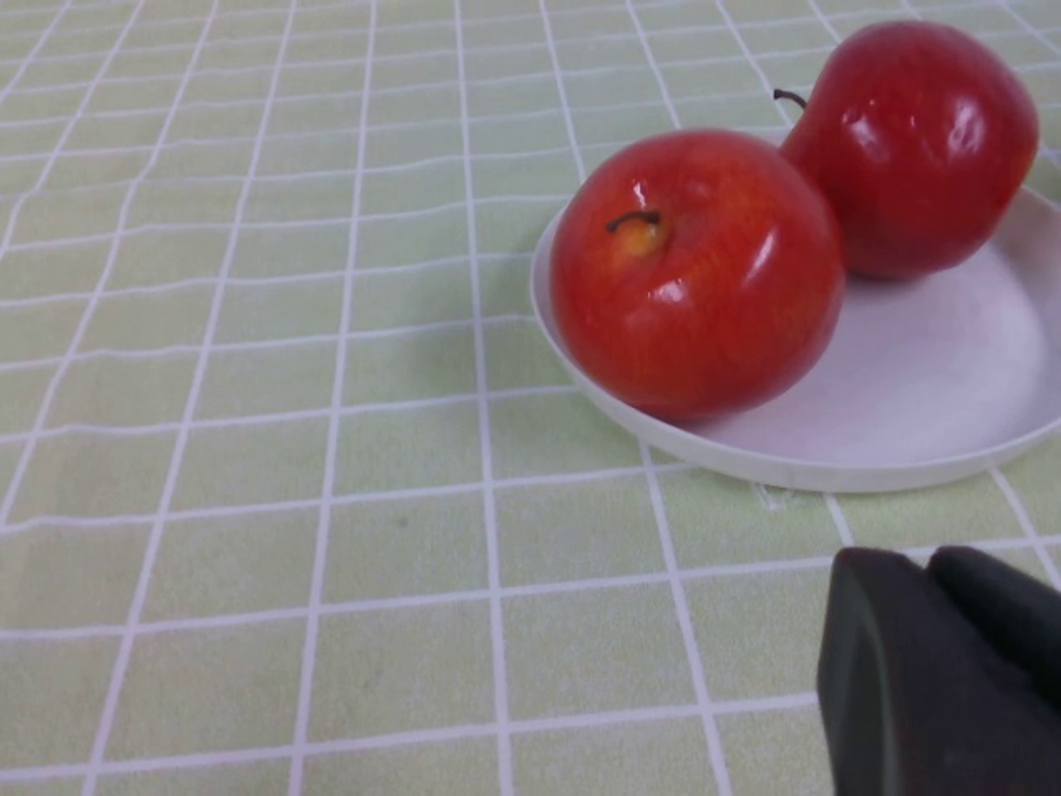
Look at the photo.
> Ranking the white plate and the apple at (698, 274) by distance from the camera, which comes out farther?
white plate
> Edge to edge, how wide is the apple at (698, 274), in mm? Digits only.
81
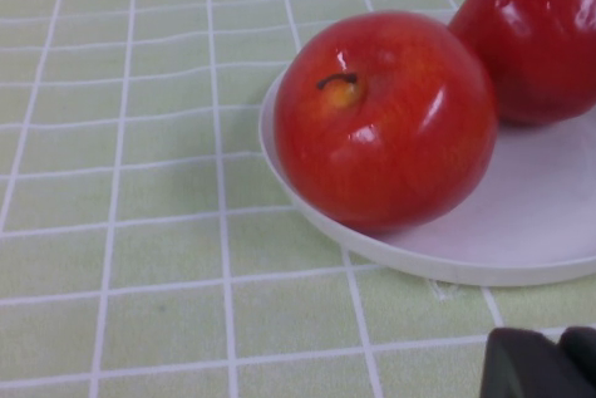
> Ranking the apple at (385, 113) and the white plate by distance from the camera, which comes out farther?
white plate
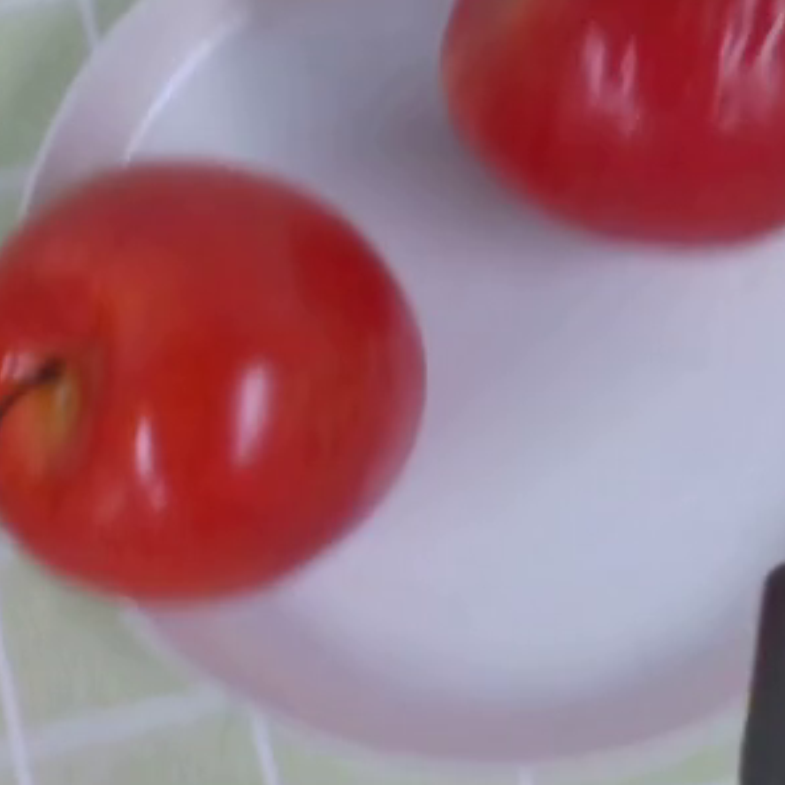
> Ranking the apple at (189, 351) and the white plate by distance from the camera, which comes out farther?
white plate
